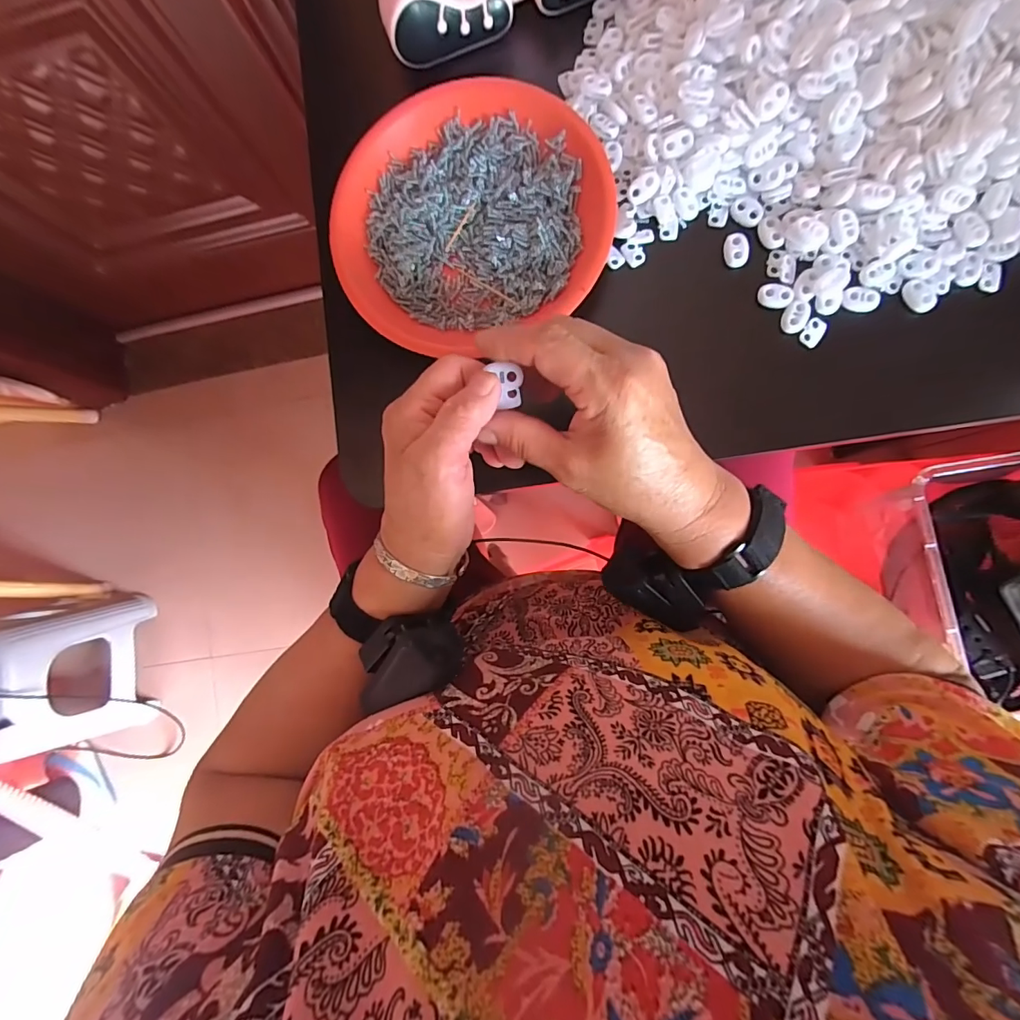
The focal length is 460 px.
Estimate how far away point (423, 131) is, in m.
0.31
